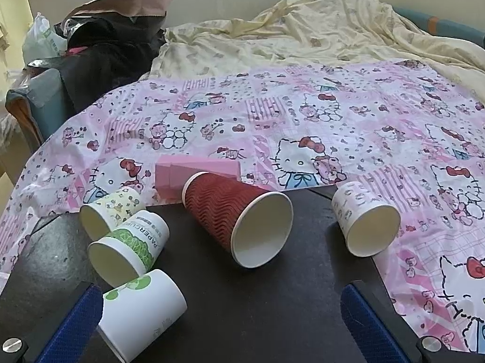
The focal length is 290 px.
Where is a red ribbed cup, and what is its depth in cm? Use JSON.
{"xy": [238, 218], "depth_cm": 27.3}
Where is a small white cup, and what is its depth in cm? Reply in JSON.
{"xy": [365, 223], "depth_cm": 27.8}
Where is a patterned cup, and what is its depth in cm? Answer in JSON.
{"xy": [108, 211], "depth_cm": 33.7}
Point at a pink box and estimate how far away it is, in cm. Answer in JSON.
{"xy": [172, 180], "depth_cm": 41.3}
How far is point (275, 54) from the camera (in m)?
1.022
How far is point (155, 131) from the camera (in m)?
0.613
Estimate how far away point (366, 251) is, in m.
0.299
